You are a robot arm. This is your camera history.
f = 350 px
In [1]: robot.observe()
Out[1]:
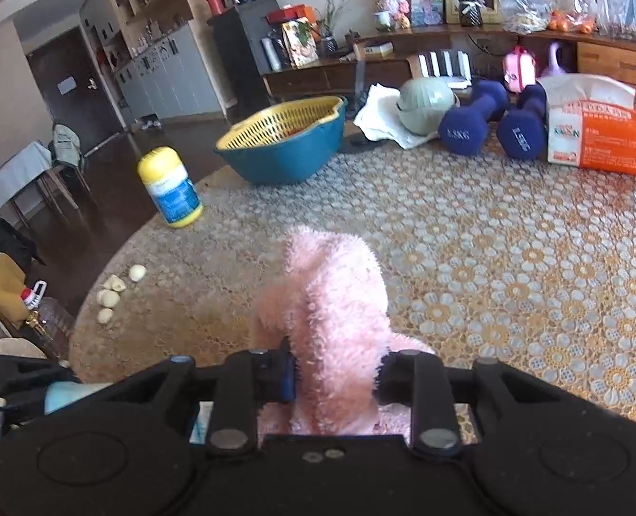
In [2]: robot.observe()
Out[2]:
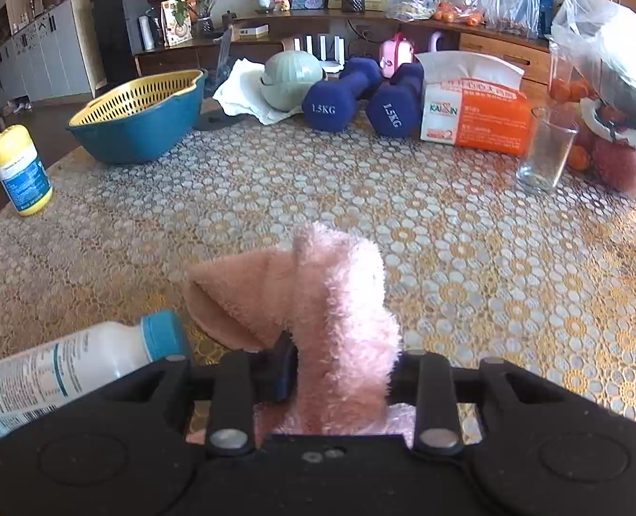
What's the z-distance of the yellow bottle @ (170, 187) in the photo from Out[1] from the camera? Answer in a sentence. The z-distance from the camera to the yellow bottle @ (170, 187) in the photo from Out[1] is 17.7 inches.
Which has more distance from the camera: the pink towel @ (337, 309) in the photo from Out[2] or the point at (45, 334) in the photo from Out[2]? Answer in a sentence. Between the pink towel @ (337, 309) in the photo from Out[2] and the point at (45, 334) in the photo from Out[2], the one that lies farther from the camera is the point at (45, 334) in the photo from Out[2].
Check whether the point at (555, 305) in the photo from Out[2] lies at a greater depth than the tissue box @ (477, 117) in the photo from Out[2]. no
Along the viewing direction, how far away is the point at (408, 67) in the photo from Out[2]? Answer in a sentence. Along the camera's viewing axis, the point at (408, 67) in the photo from Out[2] is 17.7 inches out.
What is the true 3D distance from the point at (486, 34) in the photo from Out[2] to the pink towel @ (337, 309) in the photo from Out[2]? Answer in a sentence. The straight-line distance between the point at (486, 34) in the photo from Out[2] and the pink towel @ (337, 309) in the photo from Out[2] is 61.0 inches.
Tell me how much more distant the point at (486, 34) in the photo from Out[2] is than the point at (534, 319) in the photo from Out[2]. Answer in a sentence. Compared with the point at (534, 319) in the photo from Out[2], the point at (486, 34) in the photo from Out[2] is farther from the lens by 36.3 inches.
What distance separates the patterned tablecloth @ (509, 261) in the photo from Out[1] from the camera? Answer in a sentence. The camera is separated from the patterned tablecloth @ (509, 261) in the photo from Out[1] by 10.6 inches.
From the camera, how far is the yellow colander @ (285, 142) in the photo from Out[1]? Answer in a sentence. The yellow colander @ (285, 142) in the photo from Out[1] is at a depth of 16.2 inches.
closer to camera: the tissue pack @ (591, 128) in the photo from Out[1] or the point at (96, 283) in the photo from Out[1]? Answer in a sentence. From the camera's viewpoint, the closer of the tissue pack @ (591, 128) in the photo from Out[1] and the point at (96, 283) in the photo from Out[1] is the tissue pack @ (591, 128) in the photo from Out[1].
